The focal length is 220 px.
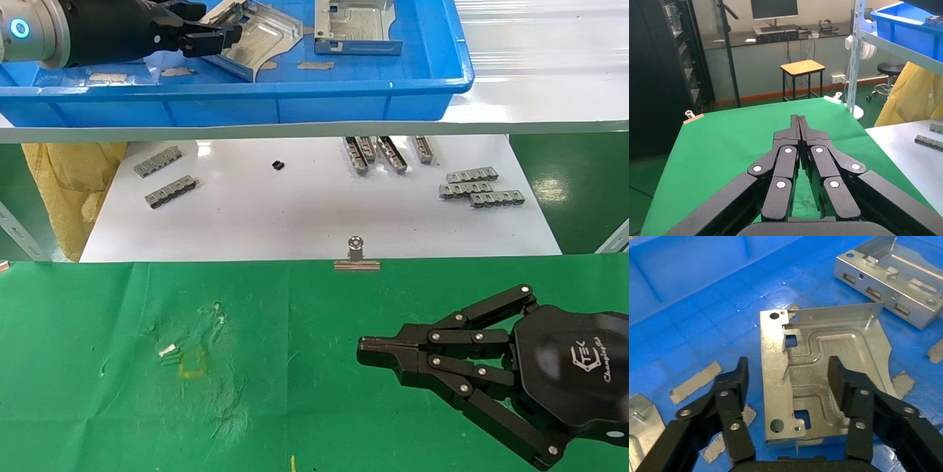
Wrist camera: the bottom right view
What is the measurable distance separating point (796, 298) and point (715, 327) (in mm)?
136

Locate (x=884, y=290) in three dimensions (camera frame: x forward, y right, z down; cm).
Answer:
(31.1, 13.9, -9.0)

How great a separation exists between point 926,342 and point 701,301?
346mm

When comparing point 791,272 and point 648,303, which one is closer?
point 648,303

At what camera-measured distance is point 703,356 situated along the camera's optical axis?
0.931 feet

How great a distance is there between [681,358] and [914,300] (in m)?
0.32

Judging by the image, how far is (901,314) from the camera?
0.31 meters

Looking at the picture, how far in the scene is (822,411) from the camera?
0.654 feet

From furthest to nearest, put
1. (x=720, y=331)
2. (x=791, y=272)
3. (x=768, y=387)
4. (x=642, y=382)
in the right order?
(x=791, y=272) > (x=720, y=331) > (x=642, y=382) > (x=768, y=387)

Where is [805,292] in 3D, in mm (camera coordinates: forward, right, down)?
(355, 32, -100)

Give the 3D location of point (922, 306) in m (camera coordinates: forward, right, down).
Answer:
(0.278, 0.171, -0.059)

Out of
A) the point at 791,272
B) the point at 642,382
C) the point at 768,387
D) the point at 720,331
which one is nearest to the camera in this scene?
the point at 768,387

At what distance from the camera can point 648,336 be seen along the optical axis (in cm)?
31.5

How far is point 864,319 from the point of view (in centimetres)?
25.8

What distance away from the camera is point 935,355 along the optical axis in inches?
10.93

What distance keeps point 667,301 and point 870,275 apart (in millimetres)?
324

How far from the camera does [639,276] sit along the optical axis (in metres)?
0.30

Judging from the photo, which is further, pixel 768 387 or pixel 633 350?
pixel 633 350

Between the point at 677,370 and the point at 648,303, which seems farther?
the point at 648,303

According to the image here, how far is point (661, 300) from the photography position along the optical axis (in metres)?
0.34

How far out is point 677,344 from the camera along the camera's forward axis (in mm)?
299

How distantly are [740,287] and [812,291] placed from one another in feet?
0.41

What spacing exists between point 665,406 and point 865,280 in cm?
32.3
